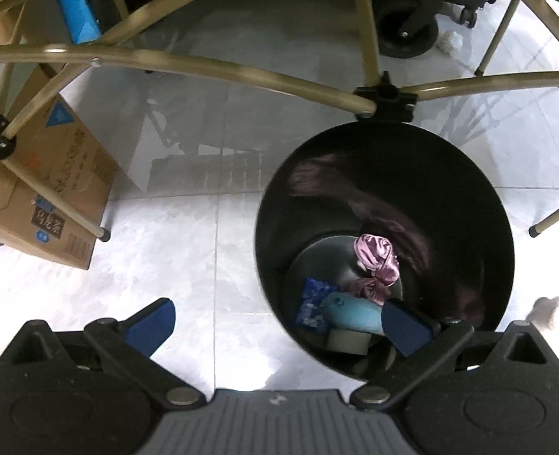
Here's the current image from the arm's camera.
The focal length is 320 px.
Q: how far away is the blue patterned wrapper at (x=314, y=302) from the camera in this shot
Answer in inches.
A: 17.9
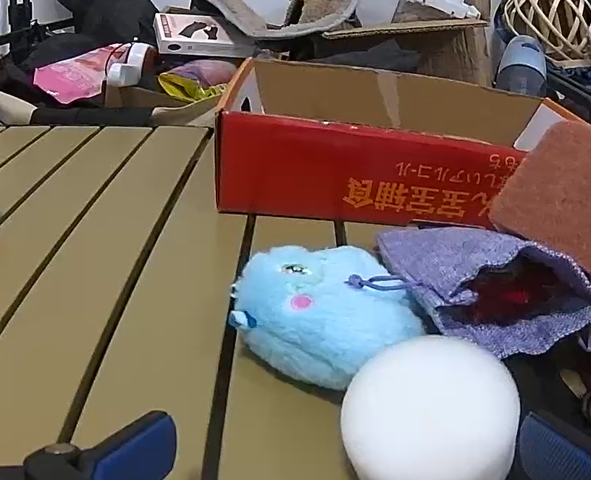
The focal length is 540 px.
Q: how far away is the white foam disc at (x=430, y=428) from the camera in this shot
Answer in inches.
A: 6.2
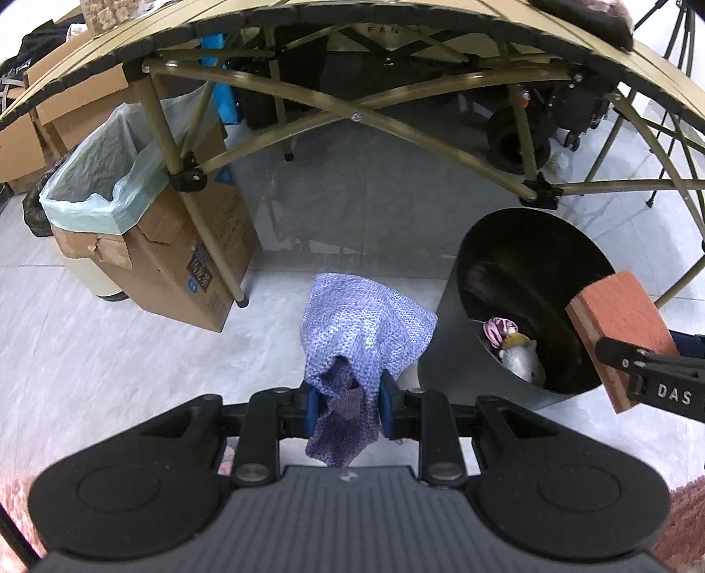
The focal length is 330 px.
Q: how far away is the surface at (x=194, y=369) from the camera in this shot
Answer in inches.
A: 21.0
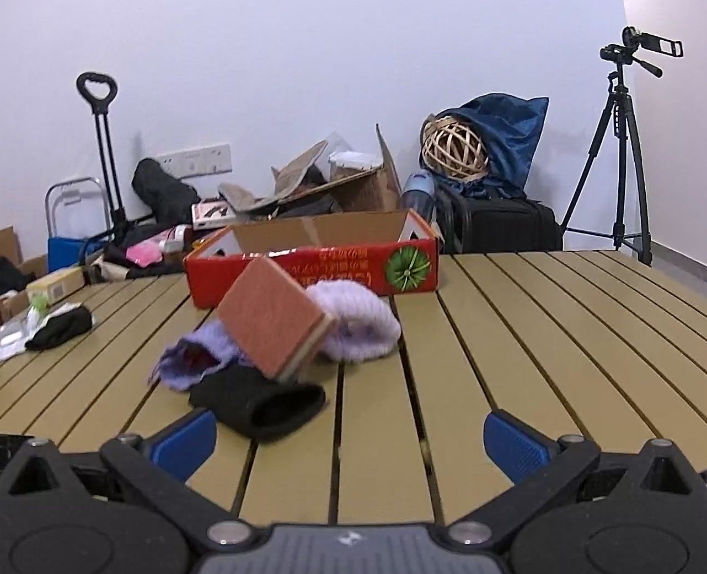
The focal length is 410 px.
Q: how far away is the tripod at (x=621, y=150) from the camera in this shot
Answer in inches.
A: 36.3
